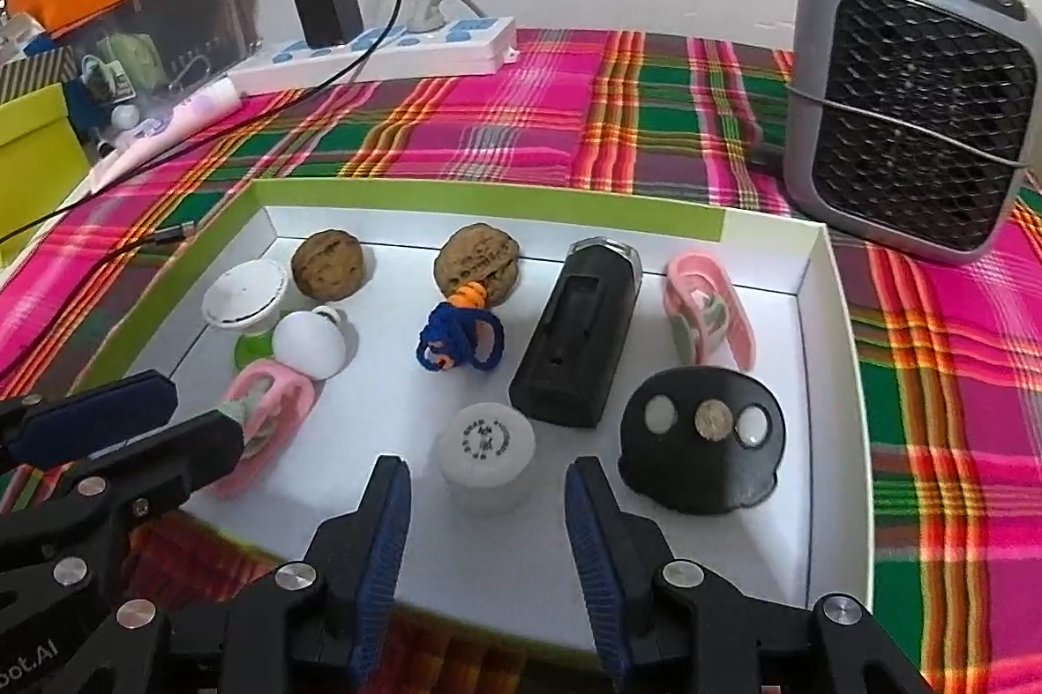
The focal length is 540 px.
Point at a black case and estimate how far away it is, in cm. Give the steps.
Position in the image: (576, 330)
Edges: (539, 319), (624, 347)
Apparent size = √((624 - 539)² + (347 - 319)²) = 89 px
Actual size ≈ 2.8 cm
Depth = focal length × actual size / apparent size = 540 × 2.8 / 89 = 17.0 cm
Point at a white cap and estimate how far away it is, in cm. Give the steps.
Position in the image: (486, 451)
Edges: (486, 403), (486, 511)
Apparent size = 511 - 403 = 108 px
Actual size ≈ 2.9 cm
Depth = focal length × actual size / apparent size = 540 × 2.9 / 108 = 14.5 cm
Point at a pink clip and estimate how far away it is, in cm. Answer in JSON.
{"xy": [266, 406], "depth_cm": 16.1}
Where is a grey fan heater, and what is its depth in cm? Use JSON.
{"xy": [918, 97], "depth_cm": 14.0}
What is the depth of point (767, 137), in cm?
26.6
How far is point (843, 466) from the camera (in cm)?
11.4
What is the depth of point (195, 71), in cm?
48.0
